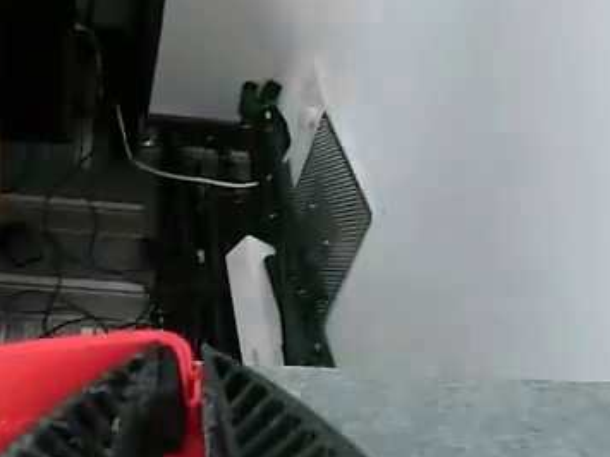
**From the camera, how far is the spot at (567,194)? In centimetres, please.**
72.7 centimetres

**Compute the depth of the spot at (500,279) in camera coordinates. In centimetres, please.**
81.4 centimetres

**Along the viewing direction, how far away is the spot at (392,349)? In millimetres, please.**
1036 millimetres

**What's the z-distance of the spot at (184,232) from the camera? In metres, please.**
1.480 metres

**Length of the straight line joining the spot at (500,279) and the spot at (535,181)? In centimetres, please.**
10.6 centimetres

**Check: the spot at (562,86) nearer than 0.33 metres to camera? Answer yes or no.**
no

